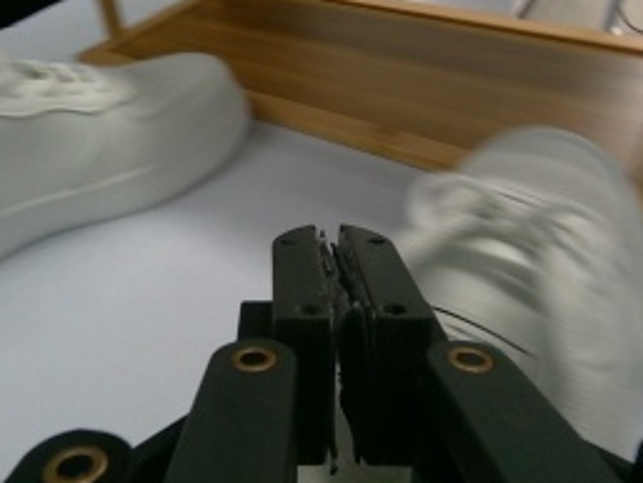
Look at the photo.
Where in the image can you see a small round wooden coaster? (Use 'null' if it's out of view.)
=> null
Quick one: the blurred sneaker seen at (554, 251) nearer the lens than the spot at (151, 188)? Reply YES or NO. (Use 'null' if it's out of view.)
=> YES
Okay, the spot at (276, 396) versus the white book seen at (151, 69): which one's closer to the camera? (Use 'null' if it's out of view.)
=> null
